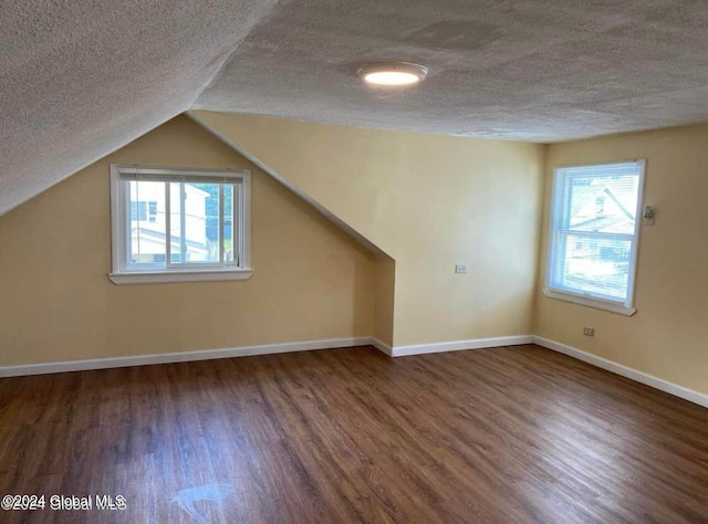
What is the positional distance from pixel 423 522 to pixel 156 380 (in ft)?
8.89

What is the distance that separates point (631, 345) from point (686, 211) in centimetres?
129

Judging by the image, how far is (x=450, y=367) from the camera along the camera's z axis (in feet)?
15.8

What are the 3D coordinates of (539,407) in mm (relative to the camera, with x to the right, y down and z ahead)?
(1456, 1143, 3943)

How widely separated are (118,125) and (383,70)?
1349mm

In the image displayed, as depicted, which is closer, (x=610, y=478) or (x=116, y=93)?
(x=116, y=93)

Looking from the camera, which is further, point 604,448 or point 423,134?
point 423,134

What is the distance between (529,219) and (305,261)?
252 centimetres

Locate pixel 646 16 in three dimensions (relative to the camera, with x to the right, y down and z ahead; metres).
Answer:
(1.02, -0.86, 1.76)

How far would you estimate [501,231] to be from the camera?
544 cm

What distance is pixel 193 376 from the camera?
14.4 feet

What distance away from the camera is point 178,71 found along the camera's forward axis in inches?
76.4

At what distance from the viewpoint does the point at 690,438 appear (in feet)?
11.3

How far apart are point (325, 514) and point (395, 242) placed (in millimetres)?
2892

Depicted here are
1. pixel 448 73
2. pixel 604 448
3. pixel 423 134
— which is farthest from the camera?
pixel 423 134

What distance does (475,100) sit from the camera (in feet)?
10.5

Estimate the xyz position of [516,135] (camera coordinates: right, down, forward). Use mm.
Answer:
(1554, -1214, 4812)

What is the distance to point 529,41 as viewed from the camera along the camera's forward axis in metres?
2.05

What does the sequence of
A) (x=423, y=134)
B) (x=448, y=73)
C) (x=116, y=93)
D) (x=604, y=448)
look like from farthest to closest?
(x=423, y=134), (x=604, y=448), (x=448, y=73), (x=116, y=93)

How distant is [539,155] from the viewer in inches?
215

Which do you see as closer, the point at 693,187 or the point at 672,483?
the point at 672,483

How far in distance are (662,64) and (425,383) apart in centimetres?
297

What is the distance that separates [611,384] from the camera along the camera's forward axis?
4.48 metres
